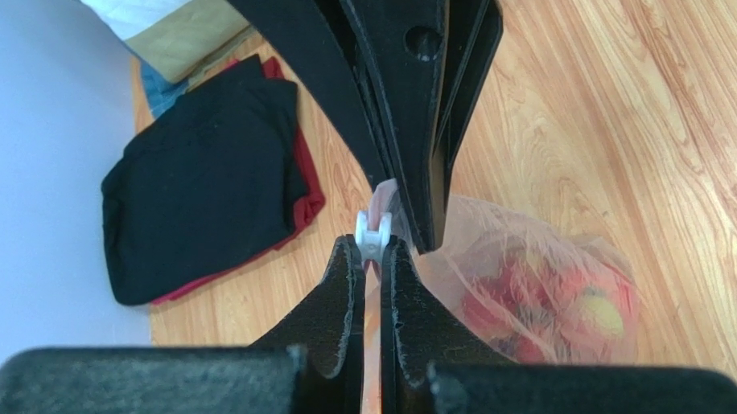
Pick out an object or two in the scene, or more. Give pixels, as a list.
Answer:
- clear zip-top bag (595,257)
- food (533,305)

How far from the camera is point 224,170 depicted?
0.584 meters

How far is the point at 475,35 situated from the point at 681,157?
0.307 m

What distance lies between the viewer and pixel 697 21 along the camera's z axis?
1.273 ft

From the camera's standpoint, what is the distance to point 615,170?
40.4 cm

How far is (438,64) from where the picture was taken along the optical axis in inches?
4.67

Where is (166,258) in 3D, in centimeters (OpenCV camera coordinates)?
(-23.5, 5.9, 61.3)

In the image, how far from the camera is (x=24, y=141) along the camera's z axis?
0.620 metres

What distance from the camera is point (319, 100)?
0.136m

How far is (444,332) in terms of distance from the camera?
0.278ft

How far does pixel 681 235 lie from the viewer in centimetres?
37.4

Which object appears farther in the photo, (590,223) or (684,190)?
(590,223)

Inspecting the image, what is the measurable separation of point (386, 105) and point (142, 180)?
60.1 cm

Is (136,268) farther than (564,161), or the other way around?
(136,268)

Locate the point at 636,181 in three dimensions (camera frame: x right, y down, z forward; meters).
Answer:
(0.205, -0.020, 0.395)

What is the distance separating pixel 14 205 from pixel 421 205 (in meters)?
0.600

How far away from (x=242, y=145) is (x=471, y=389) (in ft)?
1.859

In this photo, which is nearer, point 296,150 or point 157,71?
point 296,150
